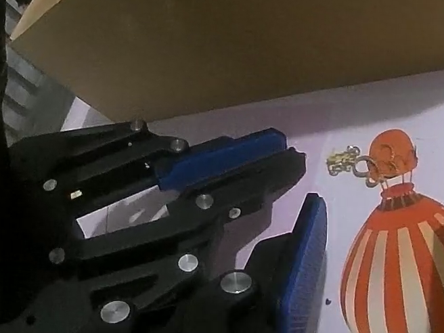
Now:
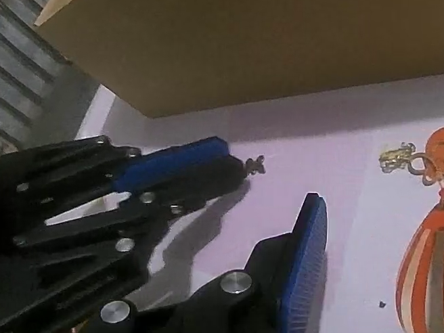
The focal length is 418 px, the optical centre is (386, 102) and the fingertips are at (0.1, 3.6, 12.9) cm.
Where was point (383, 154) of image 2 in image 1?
[330, 157]
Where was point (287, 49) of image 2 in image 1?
[243, 56]
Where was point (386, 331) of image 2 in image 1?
[331, 328]
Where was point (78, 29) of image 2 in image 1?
[54, 39]
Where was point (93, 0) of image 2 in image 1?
[68, 10]
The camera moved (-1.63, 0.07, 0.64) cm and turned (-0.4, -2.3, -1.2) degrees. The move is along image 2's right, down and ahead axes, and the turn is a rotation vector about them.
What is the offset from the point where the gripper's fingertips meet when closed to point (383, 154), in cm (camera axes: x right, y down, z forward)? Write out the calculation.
In image 1: (330, 157)
Lens distortion: small
Without the rotation = (330, 157) rotated by (0.4, 2.3, 1.2) degrees = (346, 153)
Disparity in x = 346 - 383 = -37 px
Pixels from centre = 346 - 386 = -40 px
Depth = (focal length × move right - pixels from centre × move ahead) / disparity = (418 × (-1.63) - (-40) × 0.64) / (-37) = (-681.34 - (-25.6)) / (-37) = -655.74 / (-37) = 17.7 cm
Right of the camera = (x - centre x) × depth / focal length = (383 - 386) × 17.7 / 418 = -0.1 cm
Down from the camera = (y - centre y) × depth / focal length = (154 - 102) × 17.7 / 418 = 2.2 cm
Offset = (right, down, depth) - fingertips = (-0.1, 2.2, 17.7) - (0.1, 3.6, 12.9) = (-0.2, -1.4, 4.8) cm
Is that point where the fingertips would close? no
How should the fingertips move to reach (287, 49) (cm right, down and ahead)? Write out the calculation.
In image 1: (243, 56)
Lens distortion: too large to triangulate
Depth by eye ≈ 17.5 cm
Right of the camera = (x - centre x) × depth / focal length = (287 - 386) × 17.5 / 418 = -4.1 cm
Down from the camera = (y - centre y) × depth / focal length = (49 - 102) × 17.5 / 418 = -2.2 cm
Offset = (right, down, depth) - fingertips = (-4.1, -2.2, 17.5) - (0.1, 3.6, 12.9) = (-4.2, -5.8, 4.6) cm
Is that point where the fingertips would close? no
